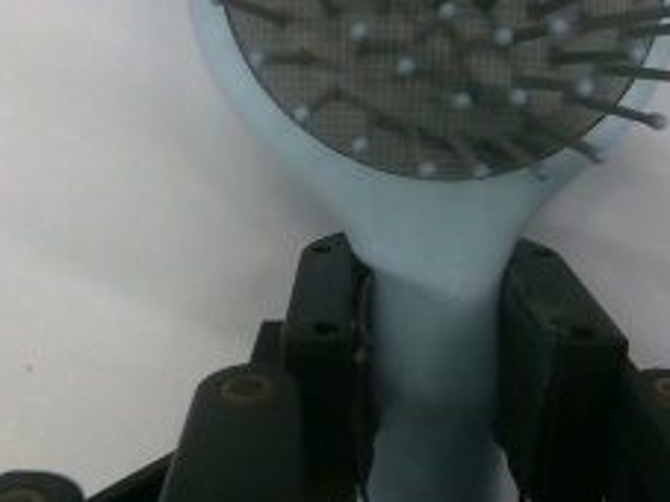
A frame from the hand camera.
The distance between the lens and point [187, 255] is 11 cm.
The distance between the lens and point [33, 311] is 11 cm.
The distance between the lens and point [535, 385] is 7 cm.
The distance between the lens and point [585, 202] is 11 cm.
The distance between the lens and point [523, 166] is 8 cm.
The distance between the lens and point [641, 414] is 6 cm.
